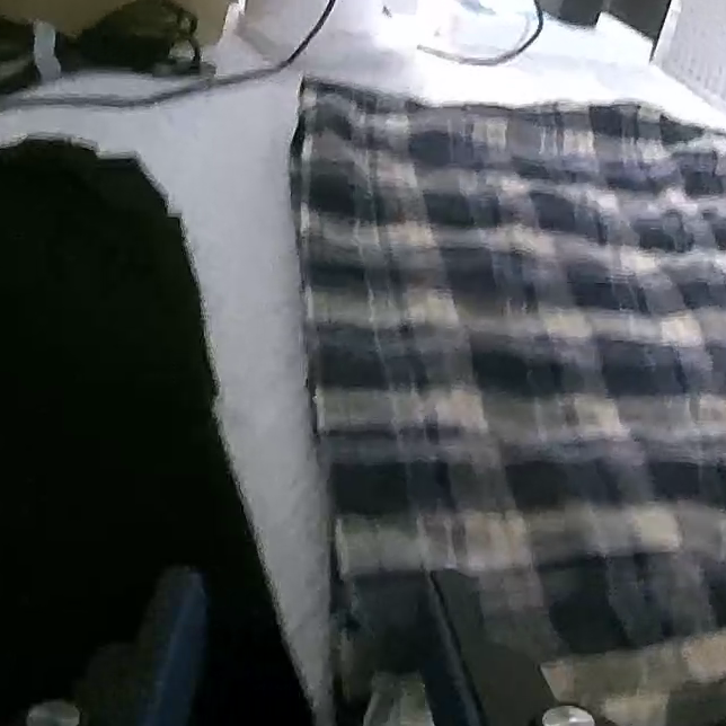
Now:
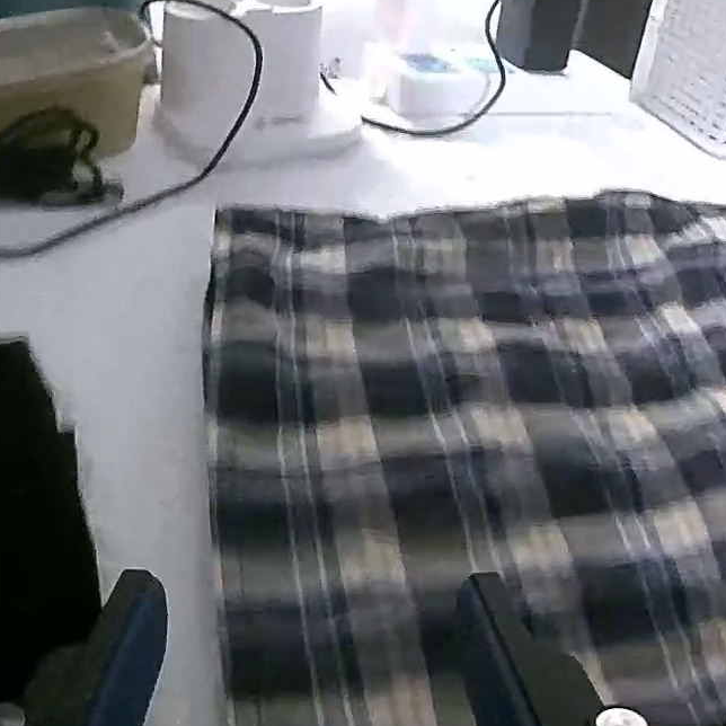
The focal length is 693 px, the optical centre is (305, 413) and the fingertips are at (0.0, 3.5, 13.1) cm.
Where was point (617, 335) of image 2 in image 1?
[628, 203]
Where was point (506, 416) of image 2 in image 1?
[538, 238]
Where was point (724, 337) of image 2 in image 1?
[719, 220]
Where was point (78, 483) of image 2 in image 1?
[186, 252]
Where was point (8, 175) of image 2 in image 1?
[116, 46]
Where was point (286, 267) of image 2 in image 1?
[360, 123]
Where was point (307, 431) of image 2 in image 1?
[379, 225]
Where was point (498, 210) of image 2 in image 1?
[533, 108]
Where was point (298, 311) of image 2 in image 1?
[370, 150]
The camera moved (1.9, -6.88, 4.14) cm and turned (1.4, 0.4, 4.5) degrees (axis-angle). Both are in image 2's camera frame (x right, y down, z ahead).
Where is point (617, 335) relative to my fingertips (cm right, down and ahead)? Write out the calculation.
In image 1: (628, 203)
Lens distortion: too large to triangulate
Estimated depth ~ 23.9 cm
Right of the camera ~ 11.6 cm
Down from the camera ~ -2.9 cm
Offset = (right, down, depth) - fingertips = (11.6, -2.9, 23.9) - (0.0, 3.5, 13.1) = (11.6, -6.4, 10.8) cm
Between the fingers? no
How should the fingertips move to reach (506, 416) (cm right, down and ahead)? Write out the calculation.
In image 1: (538, 238)
Lens distortion: too large to triangulate
Estimated depth ~ 21.1 cm
Right of the camera ~ 6.3 cm
Down from the camera ~ 0.1 cm
Offset = (right, down, depth) - fingertips = (6.3, 0.1, 21.1) - (0.0, 3.5, 13.1) = (6.3, -3.4, 8.0) cm
Between the fingers? no
